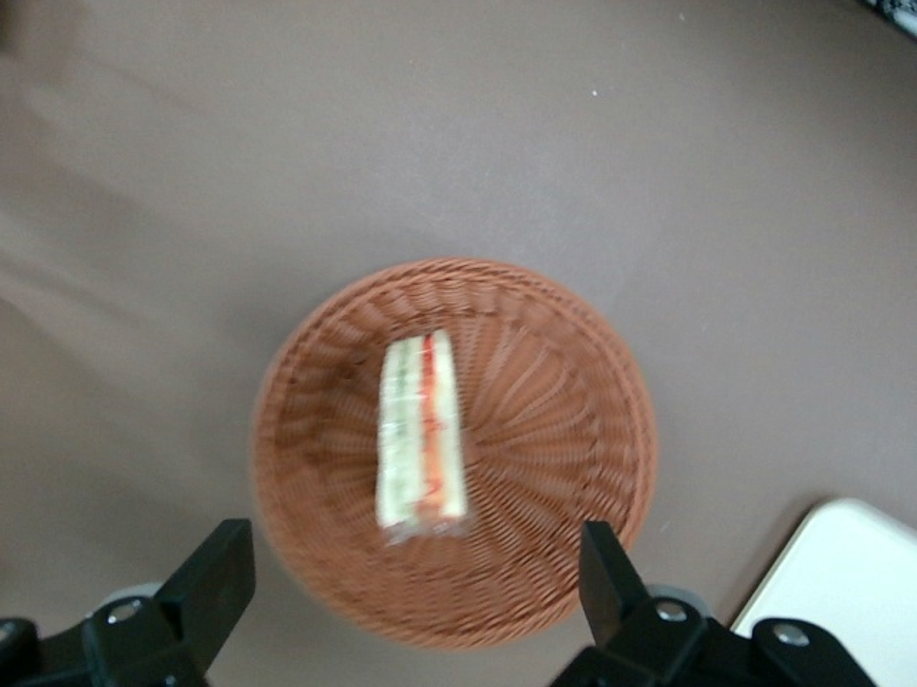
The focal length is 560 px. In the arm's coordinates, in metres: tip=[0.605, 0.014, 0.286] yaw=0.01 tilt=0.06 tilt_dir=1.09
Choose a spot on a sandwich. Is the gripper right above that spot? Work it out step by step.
Sandwich: at (421, 434)
Going straight down, the gripper lands at: (434, 392)
Error right in the image: about -0.008 m
Error up in the image: about -0.022 m
Image right, in the arm's axes = (cos(yaw), sin(yaw)) = (cos(0.01), sin(0.01)) = (1.000, 0.010)
Image up, in the arm's axes = (-sin(yaw), cos(yaw)) = (-0.010, 1.000)
Move = error right * image right + error up * image up = -0.008 * (1.000, 0.010) + (-0.022) * (-0.010, 1.000) = (-0.008, -0.022) m
New position = tip + move = (0.605, 0.014) + (-0.008, -0.022) = (0.597, -0.008) m
Length of the move = sqrt((-0.008)^2 + (-0.022)^2) = 0.023 m
Lined up (within 0.02 m)? 0.023 >= 0.02, so no
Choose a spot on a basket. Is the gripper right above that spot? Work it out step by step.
Basket: at (559, 357)
Going straight down, the gripper lands at: (434, 392)
Error right in the image: about 0.096 m
Error up in the image: about 0.015 m
Image right, in the arm's axes = (cos(yaw), sin(yaw)) = (cos(0.01), sin(0.01)) = (1.000, 0.010)
Image up, in the arm's axes = (-sin(yaw), cos(yaw)) = (-0.010, 1.000)
Move = error right * image right + error up * image up = 0.096 * (1.000, 0.010) + 0.015 * (-0.010, 1.000) = (0.096, 0.016) m
New position = tip + move = (0.605, 0.014) + (0.096, 0.016) = (0.701, 0.030) m
Length of the move = sqrt(0.096^2 + 0.016^2) = 0.097 m
Lined up (within 0.02 m)? 0.097 >= 0.02, so no
